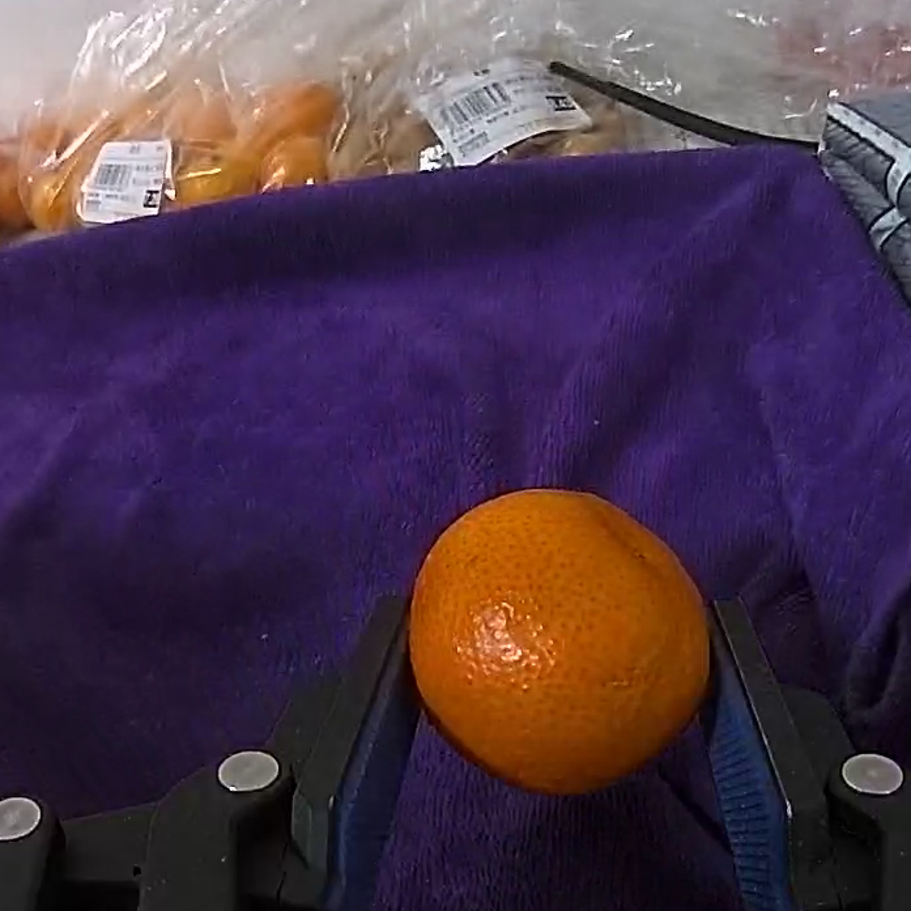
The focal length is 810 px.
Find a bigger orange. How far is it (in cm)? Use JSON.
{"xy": [556, 625], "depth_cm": 9.2}
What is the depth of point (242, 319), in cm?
23.7
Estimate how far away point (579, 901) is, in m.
0.113
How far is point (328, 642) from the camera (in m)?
0.155
